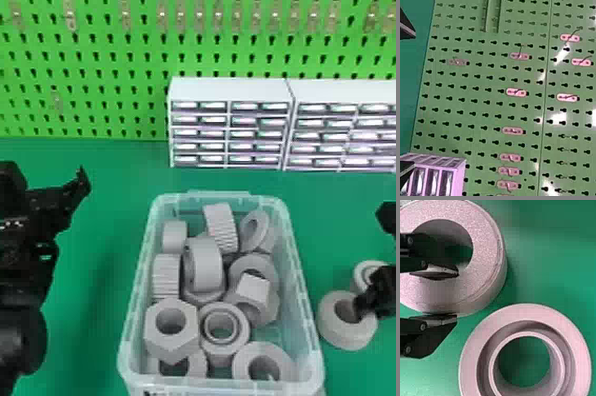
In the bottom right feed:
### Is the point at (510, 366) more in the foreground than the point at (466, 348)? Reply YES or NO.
NO

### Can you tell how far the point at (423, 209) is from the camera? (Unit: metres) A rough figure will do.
0.16 meters

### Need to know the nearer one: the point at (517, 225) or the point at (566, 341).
The point at (566, 341)

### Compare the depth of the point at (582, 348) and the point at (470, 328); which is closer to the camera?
The point at (582, 348)

